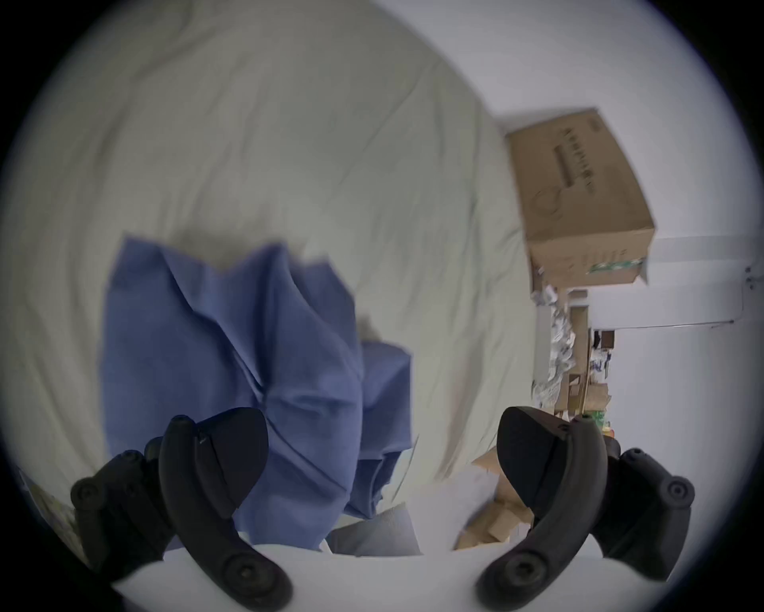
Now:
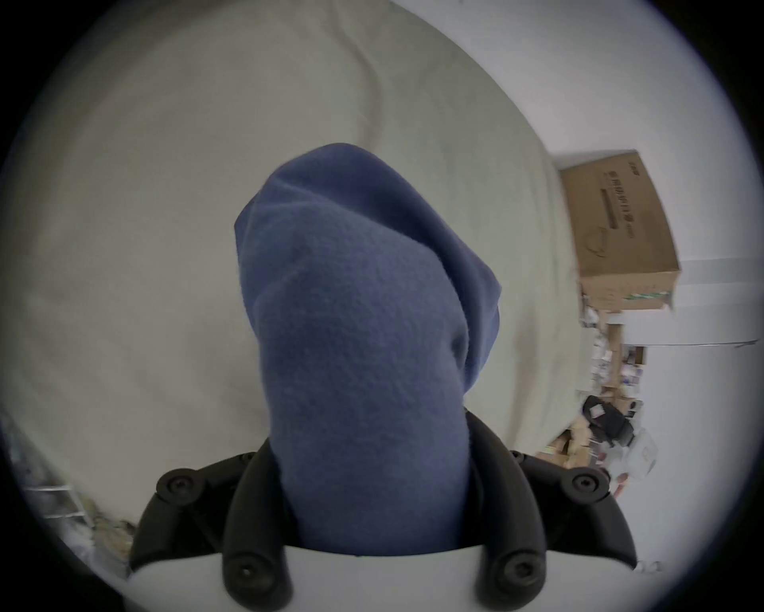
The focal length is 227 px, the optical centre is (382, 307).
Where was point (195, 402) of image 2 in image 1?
out of view
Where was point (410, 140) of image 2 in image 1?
out of view
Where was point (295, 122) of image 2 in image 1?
out of view
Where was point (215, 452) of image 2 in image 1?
out of view
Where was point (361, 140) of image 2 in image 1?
out of view
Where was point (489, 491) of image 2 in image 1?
on the gripper
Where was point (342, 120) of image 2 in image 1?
out of view
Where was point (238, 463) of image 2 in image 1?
on the gripper
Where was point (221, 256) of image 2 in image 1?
out of view
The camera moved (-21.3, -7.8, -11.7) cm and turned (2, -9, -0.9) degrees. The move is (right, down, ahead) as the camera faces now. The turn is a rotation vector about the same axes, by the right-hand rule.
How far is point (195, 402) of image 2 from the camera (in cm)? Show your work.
In image 1: out of view, so can't triangulate
Depth by eye ≈ 11.1 cm
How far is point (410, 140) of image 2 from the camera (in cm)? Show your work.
In image 1: out of view, so can't triangulate
Depth by eye ≈ 20.5 cm
